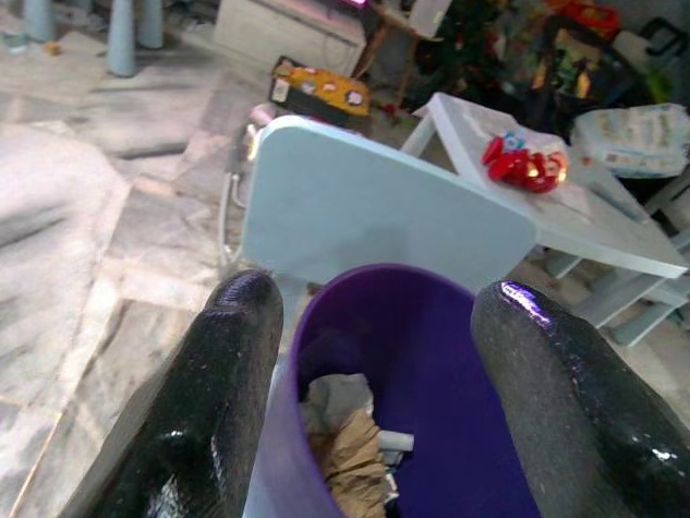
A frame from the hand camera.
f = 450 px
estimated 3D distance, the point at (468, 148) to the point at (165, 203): 0.780 metres.
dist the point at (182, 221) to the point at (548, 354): 1.169 metres.
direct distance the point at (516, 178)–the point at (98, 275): 0.945 metres.
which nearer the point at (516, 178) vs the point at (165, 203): The point at (516, 178).
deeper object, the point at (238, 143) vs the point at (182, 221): The point at (238, 143).
